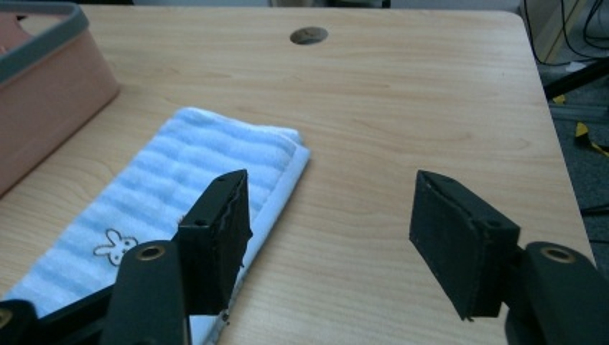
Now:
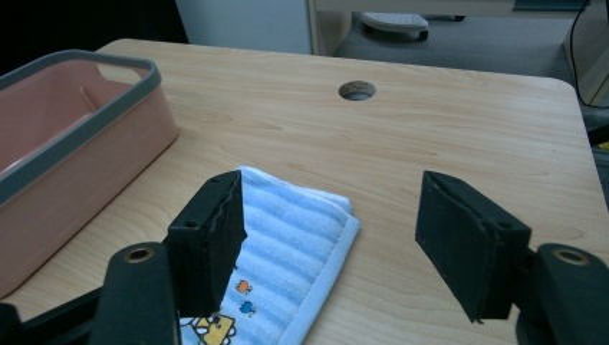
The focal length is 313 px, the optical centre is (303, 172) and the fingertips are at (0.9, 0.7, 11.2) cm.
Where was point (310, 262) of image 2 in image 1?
[257, 190]
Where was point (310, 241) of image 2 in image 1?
[257, 172]
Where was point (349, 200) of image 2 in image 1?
[299, 132]
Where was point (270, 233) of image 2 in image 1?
[215, 169]
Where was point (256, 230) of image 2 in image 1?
[200, 167]
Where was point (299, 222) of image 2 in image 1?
[245, 155]
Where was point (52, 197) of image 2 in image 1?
out of view
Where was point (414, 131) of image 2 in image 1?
[367, 67]
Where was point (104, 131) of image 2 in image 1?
[20, 76]
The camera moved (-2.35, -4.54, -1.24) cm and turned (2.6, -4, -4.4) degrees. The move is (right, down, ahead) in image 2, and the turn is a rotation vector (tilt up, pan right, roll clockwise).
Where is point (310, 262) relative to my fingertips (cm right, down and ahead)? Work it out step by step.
In image 1: (257, 190)
Lens distortion: small
Corrected for the turn = (257, 190) rotated by (-2.6, 4, 4.4) degrees = (277, 201)
Shift in y = 201 - 262 = -61 px
Pixels from centre = 201 - 172 = 29 px
Depth = (focal length * move down - pixels from centre * move ahead) / shift = (313 * (-4.54) - 29 * (-1.24)) / (-61) = (-1421.02 - (-35.96)) / (-61) = -1385.06 / (-61) = 22.7 cm
Right of the camera = (x - centre x) * depth / focal length = (310 - 303) * 22.7 / 313 = 0.5 cm
Down from the camera = (y - centre y) * depth / focal length = (262 - 172) * 22.7 / 313 = 6.5 cm
From the fingertips = (right, down, depth) - fingertips = (0.5, 6.5, 22.7) - (0.9, 0.7, 11.2) = (-0.4, 5.8, 11.5) cm
Is that point where the fingertips would close? no
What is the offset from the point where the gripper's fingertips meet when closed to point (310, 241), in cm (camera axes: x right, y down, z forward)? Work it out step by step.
In image 1: (257, 172)
Lens distortion: small
Corrected for the turn = (257, 172) rotated by (-2.6, 4, 4.4) degrees = (279, 183)
Shift in y = 183 - 241 = -58 px
Pixels from centre = 183 - 172 = 11 px
Depth = (focal length * move down - pixels from centre * move ahead) / shift = (313 * (-4.54) - 11 * (-1.24)) / (-58) = (-1421.02 - (-13.64)) / (-58) = -1407.38 / (-58) = 24.3 cm
Right of the camera = (x - centre x) * depth / focal length = (310 - 303) * 24.3 / 313 = 0.5 cm
Down from the camera = (y - centre y) * depth / focal length = (241 - 172) * 24.3 / 313 = 5.4 cm
From the fingertips = (right, down, depth) - fingertips = (0.5, 5.4, 24.3) - (0.9, 0.7, 11.2) = (-0.4, 4.7, 13.1) cm
Is that point where the fingertips would close? no
